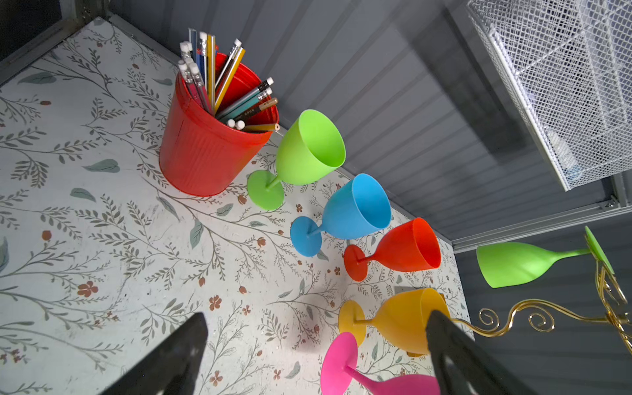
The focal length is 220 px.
Query: Because of the tabletop covering located at column 121, row 254, which side of the frame is the safe lane, right or left?
(A) left (B) right
Result: B
Query: If you stood in front of the camera, facing it, which way, right or left, would you turn your head to look straight at the red pencil cup located at column 207, row 151?
(A) right (B) left
Result: A
Query: If the items were listed from top to bottom as they appear in the image, would the red pencil cup located at column 207, row 151 come before the yellow goblet located at column 400, row 320?
(A) yes (B) no
Result: A
Query: After mirroring the image left-to-right, would the yellow goblet located at column 400, row 320 sit to the right or left of the red pencil cup located at column 207, row 151?
(A) left (B) right
Result: A
Query: If you counted objects on each side of the photo's vertical midline, which side's count, left or right, would include the tabletop covering located at column 121, row 254?
(A) right (B) left
Result: B
Query: Compared with the yellow goblet located at column 400, row 320, does the tabletop covering located at column 121, row 254 have more room between it and the photo's bottom edge?
(A) yes (B) no
Result: A
